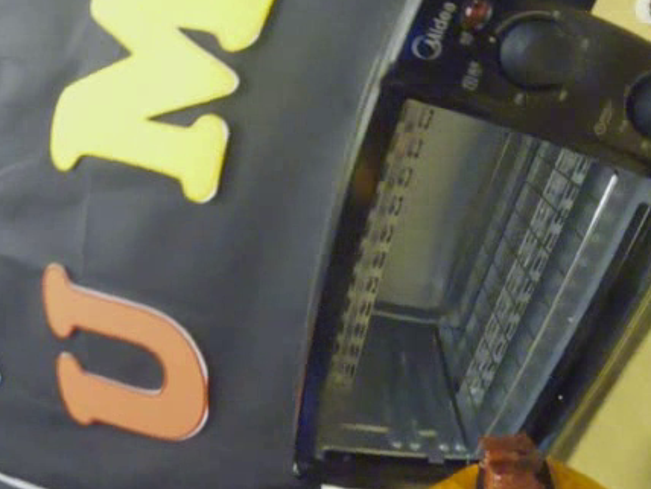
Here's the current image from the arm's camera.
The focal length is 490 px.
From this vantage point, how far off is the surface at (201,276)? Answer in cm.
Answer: about 67.4 cm
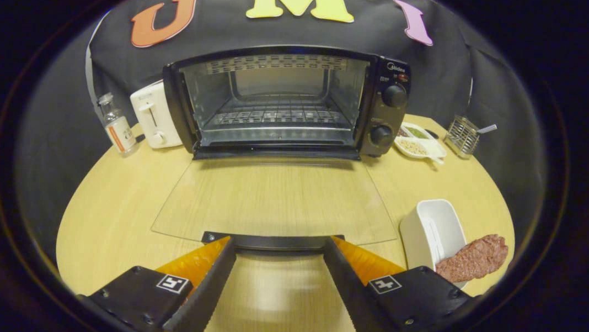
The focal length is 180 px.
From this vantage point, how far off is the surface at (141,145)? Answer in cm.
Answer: about 34.0 cm
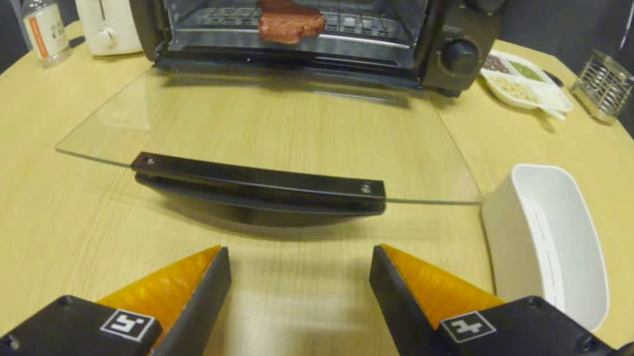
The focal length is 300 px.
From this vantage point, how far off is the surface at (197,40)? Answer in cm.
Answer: about 25.4 cm
